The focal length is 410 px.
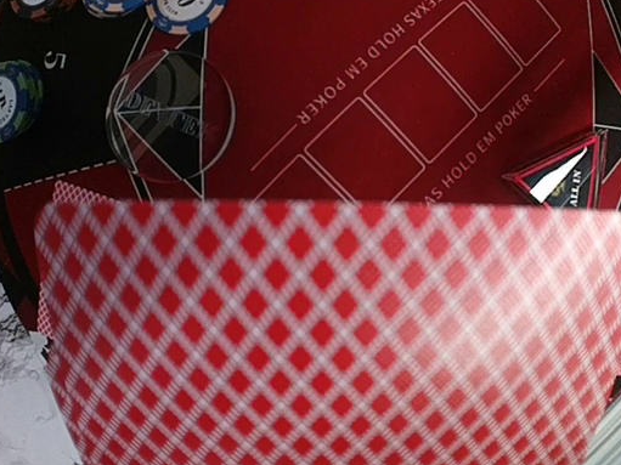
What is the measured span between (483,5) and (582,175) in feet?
0.338

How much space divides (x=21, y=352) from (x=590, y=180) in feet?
1.114

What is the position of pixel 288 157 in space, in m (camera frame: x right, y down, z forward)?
(-0.010, -0.034, 0.182)

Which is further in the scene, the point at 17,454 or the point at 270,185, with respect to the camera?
the point at 17,454

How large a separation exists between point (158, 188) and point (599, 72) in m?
0.241

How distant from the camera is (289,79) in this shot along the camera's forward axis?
0.176 meters

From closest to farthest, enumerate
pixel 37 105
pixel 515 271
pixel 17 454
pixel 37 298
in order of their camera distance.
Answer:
pixel 515 271
pixel 37 105
pixel 37 298
pixel 17 454

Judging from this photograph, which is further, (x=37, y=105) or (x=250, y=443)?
(x=37, y=105)

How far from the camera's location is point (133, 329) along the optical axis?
37mm

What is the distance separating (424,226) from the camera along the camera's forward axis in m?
0.034

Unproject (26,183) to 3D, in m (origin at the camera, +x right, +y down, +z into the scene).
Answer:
(-0.150, -0.024, 0.180)

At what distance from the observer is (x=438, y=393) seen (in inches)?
1.43

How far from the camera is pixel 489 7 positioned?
0.558 feet

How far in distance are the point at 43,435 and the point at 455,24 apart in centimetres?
34.3

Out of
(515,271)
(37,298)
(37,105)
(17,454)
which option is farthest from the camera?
(17,454)

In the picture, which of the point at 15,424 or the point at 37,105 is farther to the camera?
the point at 15,424

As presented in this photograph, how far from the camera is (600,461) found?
23.4cm

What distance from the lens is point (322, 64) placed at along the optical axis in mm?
175

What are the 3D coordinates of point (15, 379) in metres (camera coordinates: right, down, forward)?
(-0.188, 0.092, 0.203)

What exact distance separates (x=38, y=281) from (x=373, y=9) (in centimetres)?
22.1

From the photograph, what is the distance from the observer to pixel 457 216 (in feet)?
0.111

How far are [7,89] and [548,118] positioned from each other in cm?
27.2

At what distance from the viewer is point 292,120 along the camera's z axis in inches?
7.06
